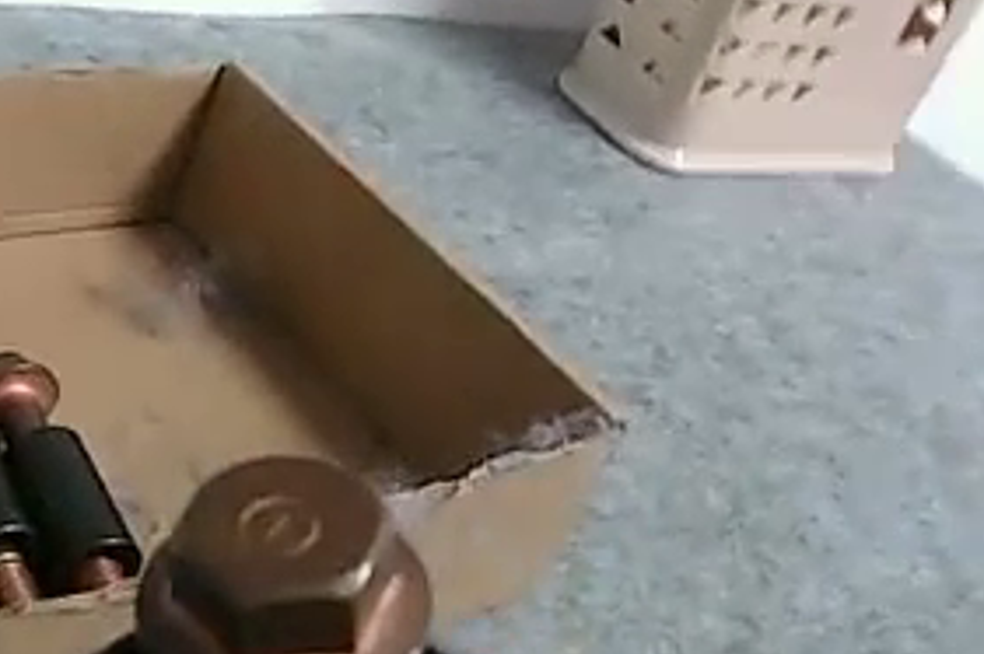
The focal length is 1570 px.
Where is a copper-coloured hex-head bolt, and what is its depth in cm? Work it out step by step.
Location: (288, 596)
Edge pixels: (141, 589), (428, 589)
Apparent size = 428 - 141 = 287 px
Physical size: about 2.2 cm
Distance = focal length * physical size / apparent size = 1570 * 2.2 / 287 = 12.0 cm
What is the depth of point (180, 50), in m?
0.56
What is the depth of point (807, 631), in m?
0.39
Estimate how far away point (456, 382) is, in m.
0.38
